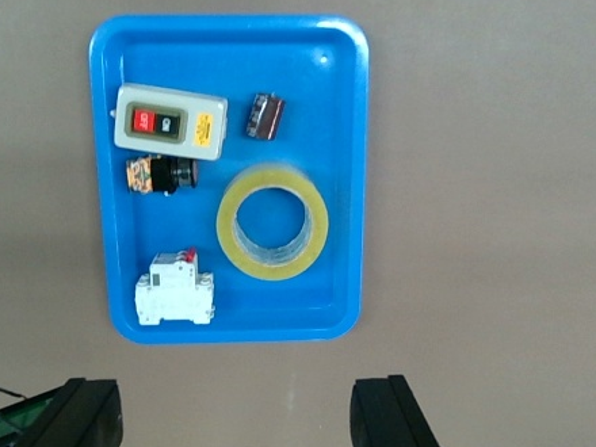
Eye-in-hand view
- I want to know how far the spot at pixel (x=236, y=194) is from the camera. [cm] Reply in plain English.
- Approximately 50.0 cm.
- Is the spot at pixel (x=65, y=118) nearer to the camera than the spot at pixel (x=451, y=440), or the other way round? Reply in plain English.
- The spot at pixel (x=65, y=118) sits closer.
- The spot at pixel (x=463, y=428) or the spot at pixel (x=297, y=58): which one is farther away from the camera? Reply in plain English.
- That would be the spot at pixel (x=463, y=428).
- Please tell me the depth of the spot at pixel (x=484, y=62) as seen from the camera. [cm] Reply in plain English.
- Looks like 53.7 cm.
